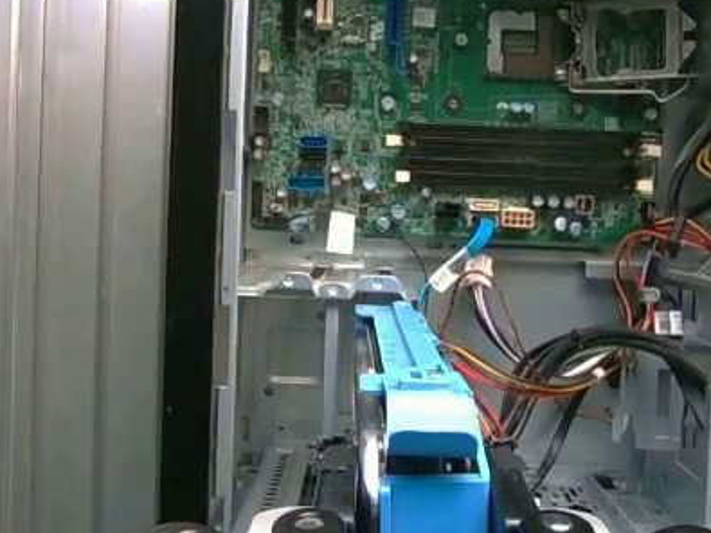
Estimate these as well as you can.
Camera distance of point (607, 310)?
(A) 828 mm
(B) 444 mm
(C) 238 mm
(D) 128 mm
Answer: (B)
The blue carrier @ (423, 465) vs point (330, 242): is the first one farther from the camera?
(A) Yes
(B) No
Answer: (B)
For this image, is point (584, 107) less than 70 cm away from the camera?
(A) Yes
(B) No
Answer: (A)
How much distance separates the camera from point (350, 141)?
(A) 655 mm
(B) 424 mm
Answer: (B)
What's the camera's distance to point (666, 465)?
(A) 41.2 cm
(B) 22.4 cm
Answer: (A)
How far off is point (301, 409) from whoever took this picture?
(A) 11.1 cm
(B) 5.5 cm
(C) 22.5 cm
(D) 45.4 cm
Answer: (D)
